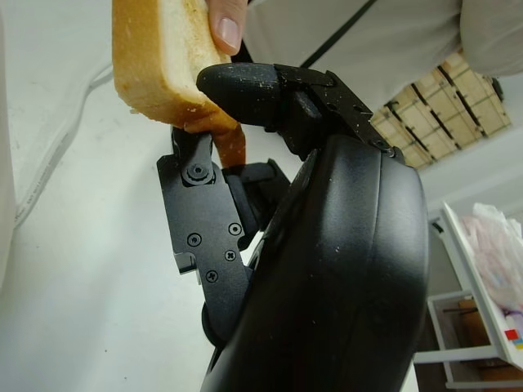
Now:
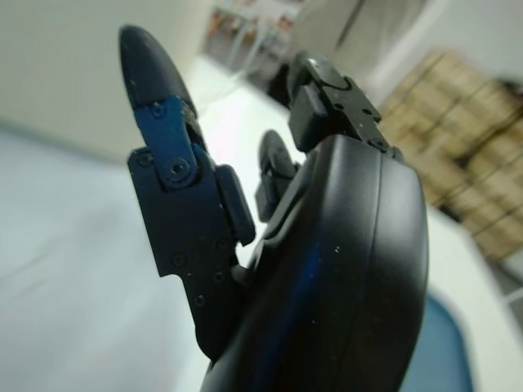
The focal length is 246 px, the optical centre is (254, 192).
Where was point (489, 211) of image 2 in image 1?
[415, 132]
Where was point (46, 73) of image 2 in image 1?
out of view
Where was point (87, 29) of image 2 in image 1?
out of view
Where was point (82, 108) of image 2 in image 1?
out of view
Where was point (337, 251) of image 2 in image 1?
on the gripper
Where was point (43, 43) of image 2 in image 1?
out of view
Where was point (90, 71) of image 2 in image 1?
out of view
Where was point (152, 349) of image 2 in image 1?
out of view
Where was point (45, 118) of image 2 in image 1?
out of view
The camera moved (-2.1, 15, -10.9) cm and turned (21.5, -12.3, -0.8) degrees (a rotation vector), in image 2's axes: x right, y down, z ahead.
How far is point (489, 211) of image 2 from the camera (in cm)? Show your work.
In image 1: (415, 132)
Lens distortion: small
Without the rotation = (415, 132) rotated by (-21.5, 12.3, 0.8) degrees = (500, 227)
Shift in y = 227 - 211 = 16 px
Pixels from centre = 227 - 192 = 35 px
Depth = (focal length * move down - pixels from centre * move ahead) / shift = (246 * 15 - 35 * (-10.9)) / 16 = (3690 - (-381.5)) / 16 = 4071.5 / 16 = 254.5 cm
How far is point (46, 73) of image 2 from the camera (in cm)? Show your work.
In image 1: out of view, so can't triangulate
Depth by eye: about 15.3 cm
